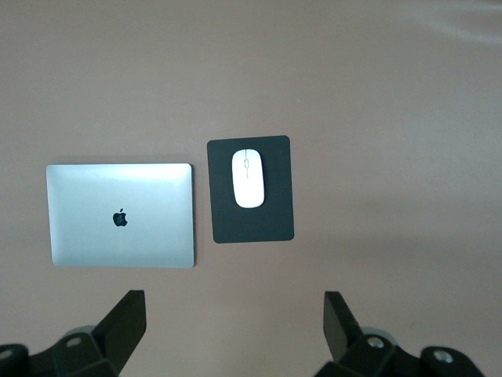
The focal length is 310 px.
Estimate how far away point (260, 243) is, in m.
0.614
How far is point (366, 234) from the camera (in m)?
0.601
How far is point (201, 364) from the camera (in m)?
0.642
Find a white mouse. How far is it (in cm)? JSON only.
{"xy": [246, 160], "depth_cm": 59.4}
